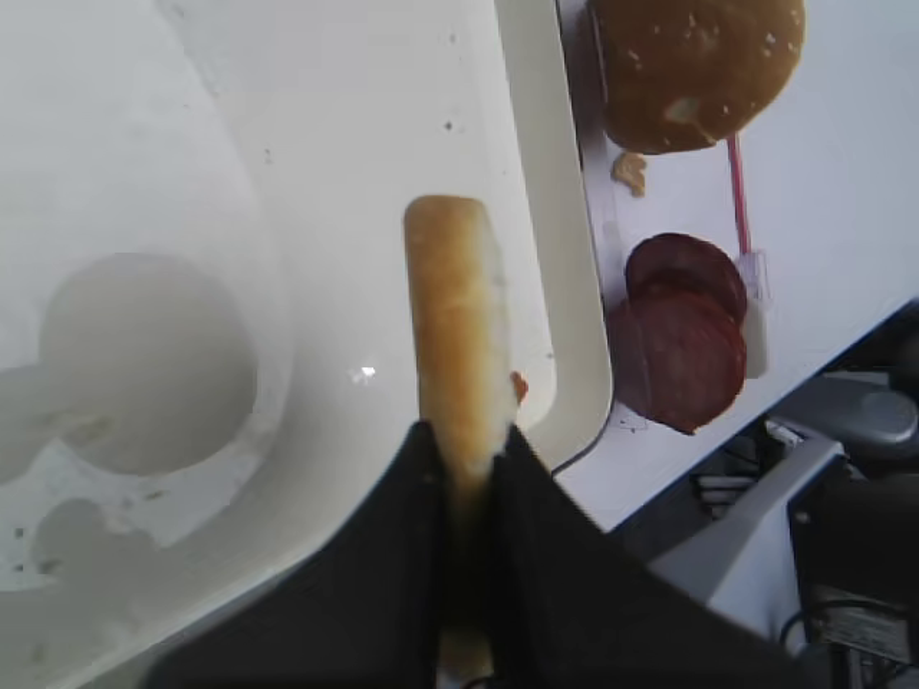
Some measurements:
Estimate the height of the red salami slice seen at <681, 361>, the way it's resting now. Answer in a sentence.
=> Its top is 7 cm up.
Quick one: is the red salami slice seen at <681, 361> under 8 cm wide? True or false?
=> True.
